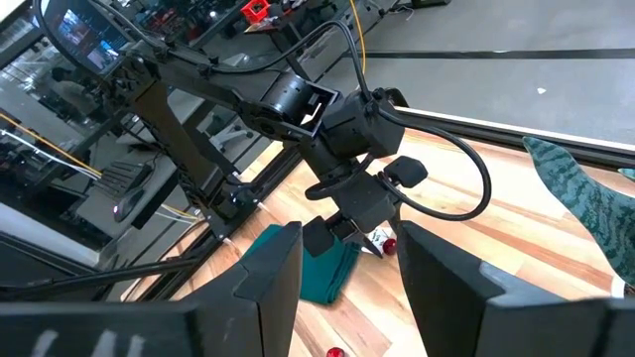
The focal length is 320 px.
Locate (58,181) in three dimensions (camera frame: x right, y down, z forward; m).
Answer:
(-2.694, 0.037, 3.228)

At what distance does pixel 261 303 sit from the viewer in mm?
60

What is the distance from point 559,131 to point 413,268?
1.722 meters

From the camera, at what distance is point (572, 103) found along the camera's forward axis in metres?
1.494

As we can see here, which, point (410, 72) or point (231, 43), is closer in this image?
point (410, 72)

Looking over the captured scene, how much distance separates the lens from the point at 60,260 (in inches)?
111.74

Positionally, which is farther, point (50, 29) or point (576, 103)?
point (576, 103)

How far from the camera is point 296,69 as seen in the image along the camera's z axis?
2.737 m

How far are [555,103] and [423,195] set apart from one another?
1.472 metres

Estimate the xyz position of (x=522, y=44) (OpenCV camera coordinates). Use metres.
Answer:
(1.221, -0.826, 1.964)

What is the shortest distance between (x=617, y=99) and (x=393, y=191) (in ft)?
5.272

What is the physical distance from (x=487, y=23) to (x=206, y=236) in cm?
249.4

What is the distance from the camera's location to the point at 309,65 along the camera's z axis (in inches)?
145.07

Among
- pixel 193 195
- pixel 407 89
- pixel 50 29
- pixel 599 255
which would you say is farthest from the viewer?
pixel 407 89

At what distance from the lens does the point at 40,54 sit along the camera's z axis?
9.546ft

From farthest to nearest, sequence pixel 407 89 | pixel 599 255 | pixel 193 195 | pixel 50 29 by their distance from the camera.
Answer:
pixel 407 89 > pixel 50 29 > pixel 193 195 > pixel 599 255

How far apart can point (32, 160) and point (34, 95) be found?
0.603m

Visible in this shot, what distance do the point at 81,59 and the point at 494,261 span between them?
5.020 ft

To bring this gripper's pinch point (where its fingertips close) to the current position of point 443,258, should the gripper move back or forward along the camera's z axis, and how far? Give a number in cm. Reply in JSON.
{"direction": "back", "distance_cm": 3.3}

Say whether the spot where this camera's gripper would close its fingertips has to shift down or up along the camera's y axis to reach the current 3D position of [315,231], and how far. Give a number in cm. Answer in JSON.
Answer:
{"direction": "down", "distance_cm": 5.1}

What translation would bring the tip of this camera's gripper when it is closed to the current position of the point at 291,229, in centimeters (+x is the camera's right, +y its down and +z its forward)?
(-2.1, -0.3, -1.1)

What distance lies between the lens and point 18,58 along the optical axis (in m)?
2.844

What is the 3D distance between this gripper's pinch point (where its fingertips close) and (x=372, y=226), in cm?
27.6

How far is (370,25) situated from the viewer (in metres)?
3.539

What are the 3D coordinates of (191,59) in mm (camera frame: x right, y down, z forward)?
(-164, -147, 399)

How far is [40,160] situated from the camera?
10.014ft
